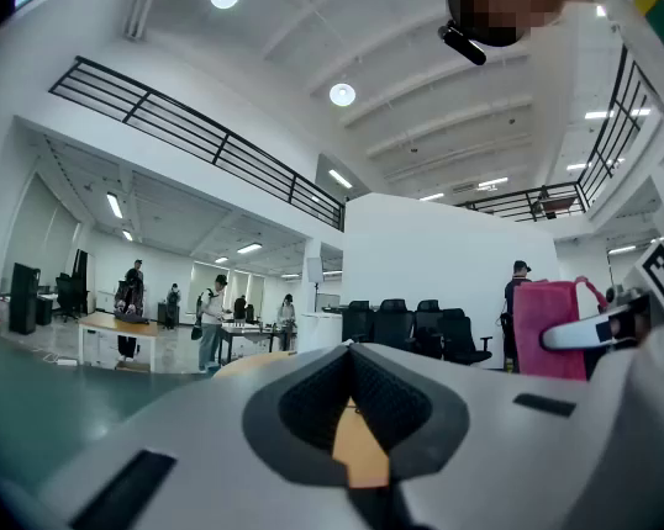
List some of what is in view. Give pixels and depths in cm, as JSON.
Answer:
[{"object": "black balcony railing", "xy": [201, 141], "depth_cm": 230.5}, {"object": "white wall", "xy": [449, 244], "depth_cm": 300.7}]

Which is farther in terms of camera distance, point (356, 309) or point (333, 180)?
point (333, 180)

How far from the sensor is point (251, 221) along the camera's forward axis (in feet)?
11.988

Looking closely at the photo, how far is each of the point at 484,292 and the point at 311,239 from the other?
3346mm

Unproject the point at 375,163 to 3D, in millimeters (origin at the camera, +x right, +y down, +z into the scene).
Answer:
(1683, -4020, 6597)

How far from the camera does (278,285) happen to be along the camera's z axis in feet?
26.971

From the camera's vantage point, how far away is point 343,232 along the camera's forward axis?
16.345ft

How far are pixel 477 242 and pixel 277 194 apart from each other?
3.863m

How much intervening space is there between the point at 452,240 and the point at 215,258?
24.238 feet

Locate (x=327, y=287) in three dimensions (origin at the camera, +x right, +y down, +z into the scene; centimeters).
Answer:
(-18.7, 96.7, 784.6)

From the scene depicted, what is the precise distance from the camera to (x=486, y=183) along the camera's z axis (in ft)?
18.149

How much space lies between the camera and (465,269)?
2.745 m

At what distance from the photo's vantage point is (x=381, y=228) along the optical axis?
158.83 inches

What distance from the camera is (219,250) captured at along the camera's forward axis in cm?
573.0

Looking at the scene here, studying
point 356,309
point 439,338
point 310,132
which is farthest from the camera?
point 310,132

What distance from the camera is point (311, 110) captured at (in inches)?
162.59

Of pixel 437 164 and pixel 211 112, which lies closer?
pixel 211 112

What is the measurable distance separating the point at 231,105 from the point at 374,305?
4851mm
